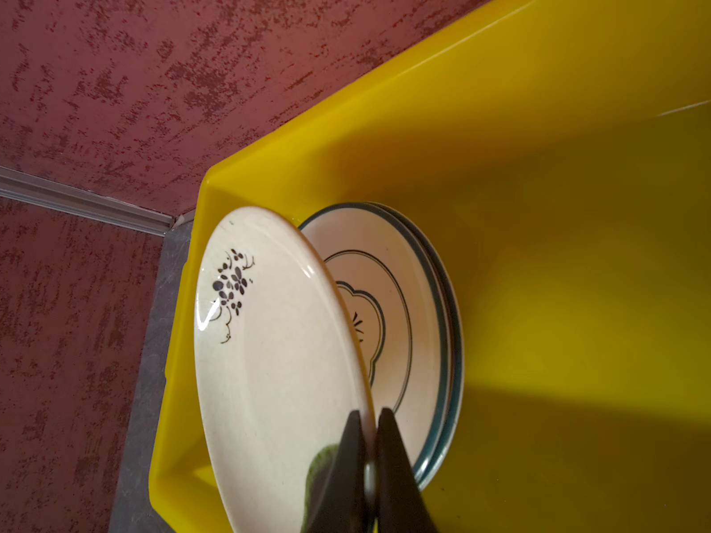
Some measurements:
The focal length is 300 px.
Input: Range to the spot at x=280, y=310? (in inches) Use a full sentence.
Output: The spot at x=280, y=310 has a depth from the camera of 5.7 inches.
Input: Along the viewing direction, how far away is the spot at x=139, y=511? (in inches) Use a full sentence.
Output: The camera is separated from the spot at x=139, y=511 by 17.8 inches.
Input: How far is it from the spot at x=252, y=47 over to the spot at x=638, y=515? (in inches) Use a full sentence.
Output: Going straight from the spot at x=252, y=47 to the spot at x=638, y=515 covers 13.7 inches.
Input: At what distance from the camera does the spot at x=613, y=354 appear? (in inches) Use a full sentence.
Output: From where the picture was taken, the spot at x=613, y=354 is about 5.6 inches away.
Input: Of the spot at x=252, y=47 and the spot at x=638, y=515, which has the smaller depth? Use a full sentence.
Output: The nearer to the camera, of the spot at x=252, y=47 and the spot at x=638, y=515, is the spot at x=638, y=515.
